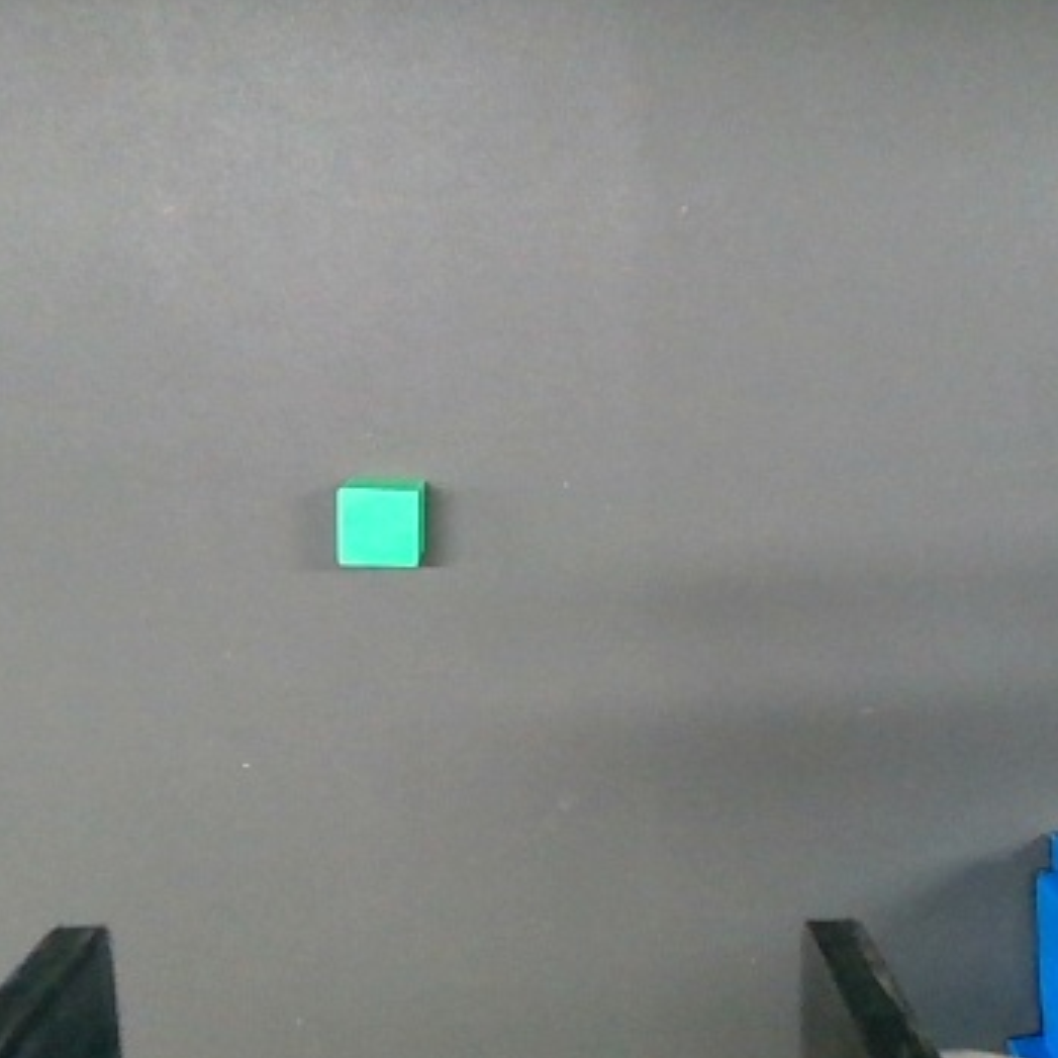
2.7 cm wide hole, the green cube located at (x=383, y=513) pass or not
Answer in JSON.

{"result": false}

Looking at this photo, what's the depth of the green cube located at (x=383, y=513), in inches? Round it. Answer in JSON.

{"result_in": 21}

